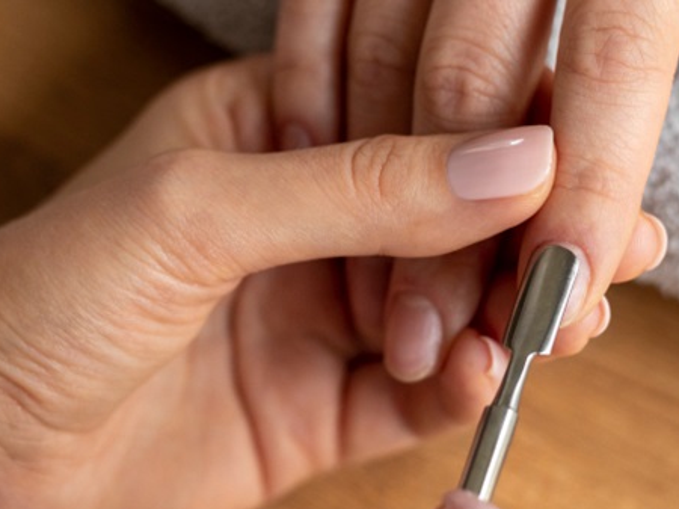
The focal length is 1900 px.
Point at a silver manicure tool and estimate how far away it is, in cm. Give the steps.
Pixel: (524, 351)
Endpoints: (474, 493), (562, 246)
Size in pixels = √((562 - 474)² + (493 - 246)²) = 262 px
Physical size ≈ 4.8 cm
Depth = focal length · physical size / size in pixels = 1900 · 4.8 / 262 = 34.8 cm
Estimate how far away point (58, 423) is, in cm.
38.3
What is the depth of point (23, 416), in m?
0.38
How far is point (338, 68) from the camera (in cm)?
41.1
